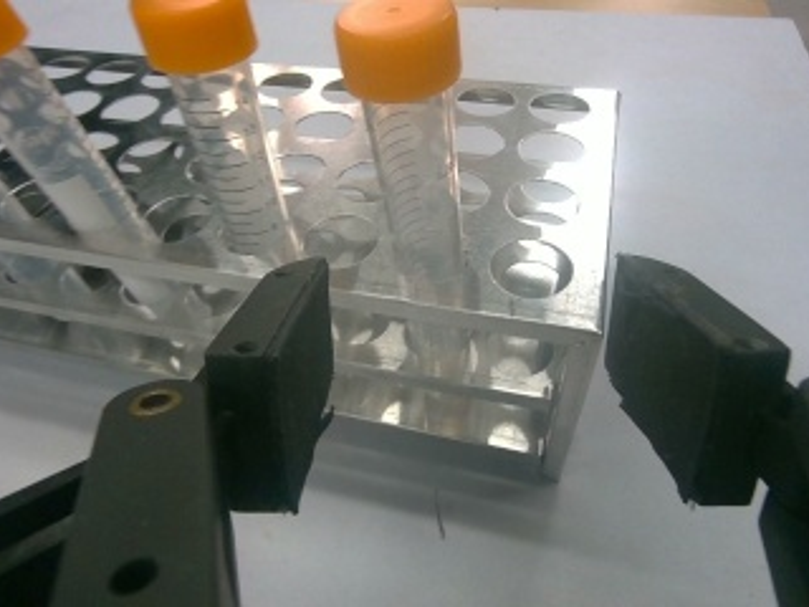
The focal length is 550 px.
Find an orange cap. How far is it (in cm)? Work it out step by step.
Pixel: (398, 34)
Opposite edges: (340, 51), (458, 51)
Apparent span = 458 − 340 = 118 px
Physical span ≈ 2.1 cm
Depth = focal length × physical span / apparent span = 550 × 2.1 / 118 = 9.8 cm
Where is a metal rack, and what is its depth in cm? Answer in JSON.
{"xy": [534, 132], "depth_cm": 16.2}
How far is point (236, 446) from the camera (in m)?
0.075
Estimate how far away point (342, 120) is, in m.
0.174
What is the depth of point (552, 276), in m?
0.127
